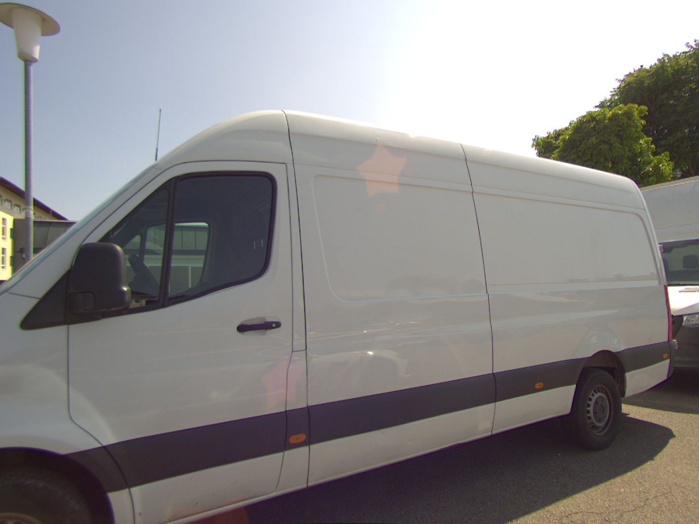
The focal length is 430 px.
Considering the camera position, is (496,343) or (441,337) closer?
(441,337)

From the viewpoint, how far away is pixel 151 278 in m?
2.13

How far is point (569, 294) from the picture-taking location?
3.86 metres

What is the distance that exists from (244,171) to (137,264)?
29.6 inches

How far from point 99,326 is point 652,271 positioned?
5.13 metres

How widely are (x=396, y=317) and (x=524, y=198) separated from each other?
5.78ft

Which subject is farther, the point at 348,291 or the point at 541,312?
the point at 541,312

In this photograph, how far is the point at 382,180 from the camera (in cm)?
296

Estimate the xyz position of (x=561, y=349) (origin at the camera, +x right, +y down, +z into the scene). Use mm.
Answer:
(1788, 710, 3625)

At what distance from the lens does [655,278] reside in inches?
183

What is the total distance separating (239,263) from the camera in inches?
97.2

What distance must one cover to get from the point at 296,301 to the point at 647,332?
12.9 feet

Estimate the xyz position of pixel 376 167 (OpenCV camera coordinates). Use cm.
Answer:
(19, -63, 298)

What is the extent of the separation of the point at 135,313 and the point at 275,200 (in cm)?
94

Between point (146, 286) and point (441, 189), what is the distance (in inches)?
83.9

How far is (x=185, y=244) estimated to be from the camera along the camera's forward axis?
7.76 ft

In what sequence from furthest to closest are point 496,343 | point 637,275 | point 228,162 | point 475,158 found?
point 637,275 > point 475,158 > point 496,343 > point 228,162

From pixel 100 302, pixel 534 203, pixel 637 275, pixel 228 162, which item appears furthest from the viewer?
pixel 637 275

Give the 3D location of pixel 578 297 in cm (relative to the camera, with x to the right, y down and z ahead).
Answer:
(205, 31, 385)

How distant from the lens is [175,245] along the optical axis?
2364 millimetres

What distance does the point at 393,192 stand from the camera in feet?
9.82

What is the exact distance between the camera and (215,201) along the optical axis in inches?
96.8

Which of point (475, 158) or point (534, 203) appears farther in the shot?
point (534, 203)
